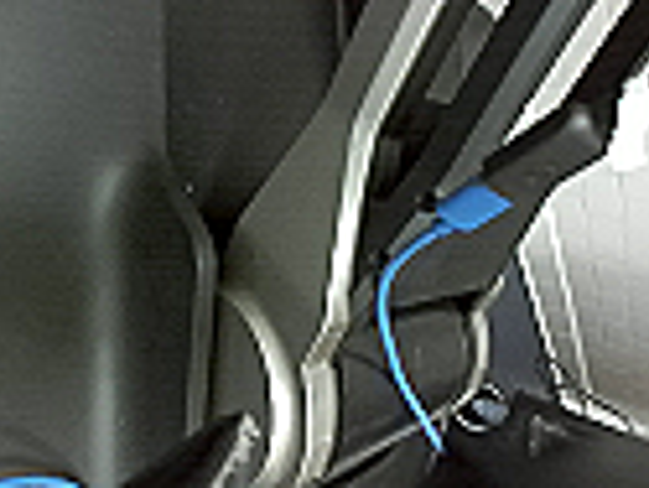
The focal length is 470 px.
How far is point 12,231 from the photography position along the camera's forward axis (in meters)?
0.192

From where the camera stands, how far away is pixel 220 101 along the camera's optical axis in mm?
303

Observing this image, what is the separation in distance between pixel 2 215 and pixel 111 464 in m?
0.130

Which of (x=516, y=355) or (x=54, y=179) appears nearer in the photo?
(x=54, y=179)

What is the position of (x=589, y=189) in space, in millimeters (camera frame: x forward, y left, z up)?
(1046, -575, 118)

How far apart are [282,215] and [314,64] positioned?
20.0 cm

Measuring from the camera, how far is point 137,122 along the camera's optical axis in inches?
9.01

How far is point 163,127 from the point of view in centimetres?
23.8

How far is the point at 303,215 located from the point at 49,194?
11.4 centimetres

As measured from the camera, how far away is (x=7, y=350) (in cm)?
19.1

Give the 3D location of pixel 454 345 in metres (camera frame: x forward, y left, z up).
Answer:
(0.278, -0.076, -0.060)

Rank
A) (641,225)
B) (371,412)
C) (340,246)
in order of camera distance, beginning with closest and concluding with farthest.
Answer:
(340,246) < (371,412) < (641,225)

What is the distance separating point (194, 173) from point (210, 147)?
0.072 ft

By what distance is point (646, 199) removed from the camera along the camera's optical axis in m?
0.987

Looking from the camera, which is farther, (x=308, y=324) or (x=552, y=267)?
(x=552, y=267)

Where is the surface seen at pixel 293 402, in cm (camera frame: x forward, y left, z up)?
(19.9, 1.4, -6.8)

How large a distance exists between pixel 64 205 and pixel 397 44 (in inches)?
6.23

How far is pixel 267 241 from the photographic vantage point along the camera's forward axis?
211 mm

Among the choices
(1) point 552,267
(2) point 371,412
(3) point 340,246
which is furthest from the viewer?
(1) point 552,267

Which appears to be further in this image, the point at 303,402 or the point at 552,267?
the point at 552,267

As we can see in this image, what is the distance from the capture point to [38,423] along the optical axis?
20.0 centimetres

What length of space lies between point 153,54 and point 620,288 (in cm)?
133.7

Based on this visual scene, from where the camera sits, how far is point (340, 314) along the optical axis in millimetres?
194
